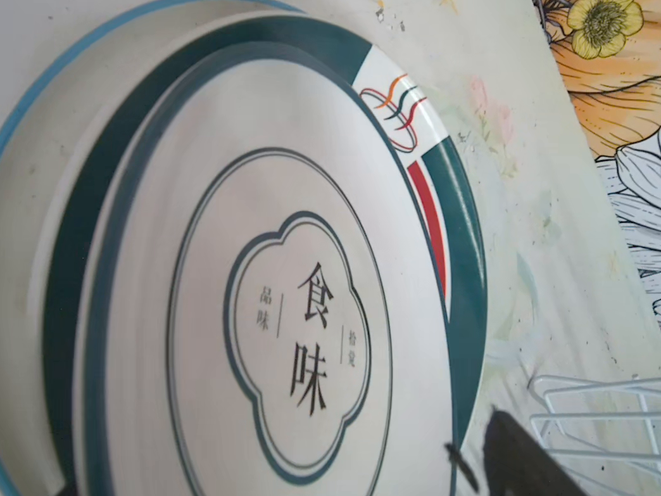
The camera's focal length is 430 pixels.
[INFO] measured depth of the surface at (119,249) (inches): 3.7
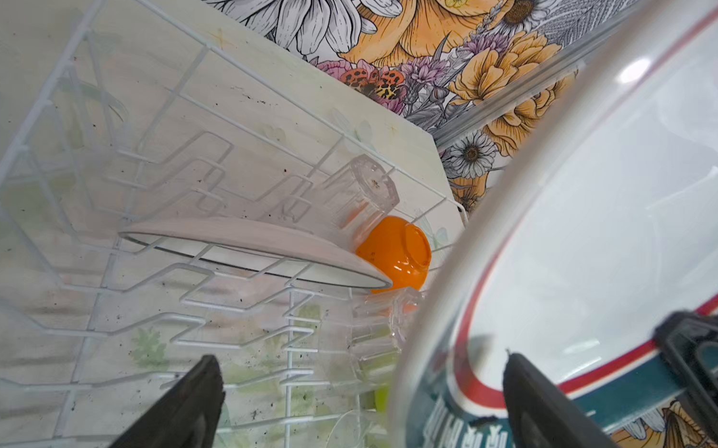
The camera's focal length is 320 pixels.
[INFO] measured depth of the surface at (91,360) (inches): 8.7
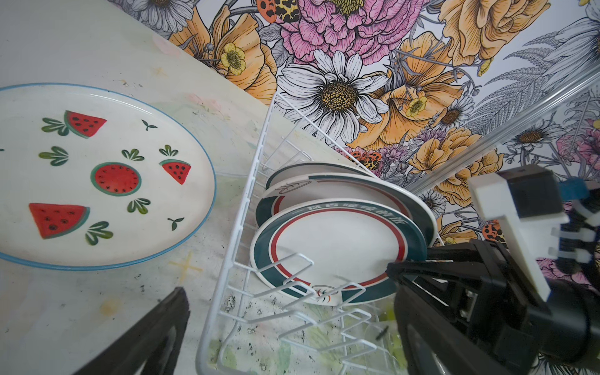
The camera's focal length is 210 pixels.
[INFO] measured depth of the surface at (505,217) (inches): 6.5
